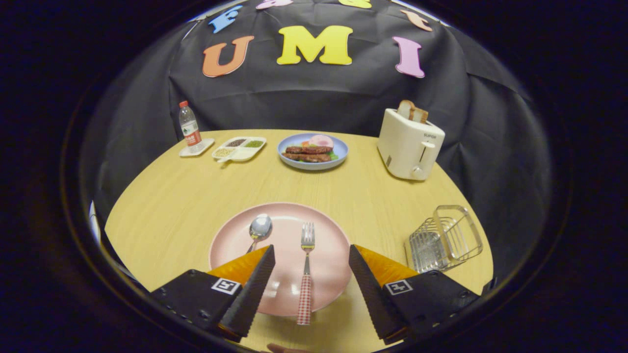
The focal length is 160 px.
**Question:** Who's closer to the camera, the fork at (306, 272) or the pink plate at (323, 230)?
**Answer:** fork

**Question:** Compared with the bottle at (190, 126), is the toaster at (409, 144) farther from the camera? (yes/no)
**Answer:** No.

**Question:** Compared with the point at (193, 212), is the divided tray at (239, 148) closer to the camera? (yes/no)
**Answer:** No.

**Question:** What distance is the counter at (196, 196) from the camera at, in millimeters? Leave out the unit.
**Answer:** 294

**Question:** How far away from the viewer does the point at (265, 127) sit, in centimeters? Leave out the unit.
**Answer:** 72.1

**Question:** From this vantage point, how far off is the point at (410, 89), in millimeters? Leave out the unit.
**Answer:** 547

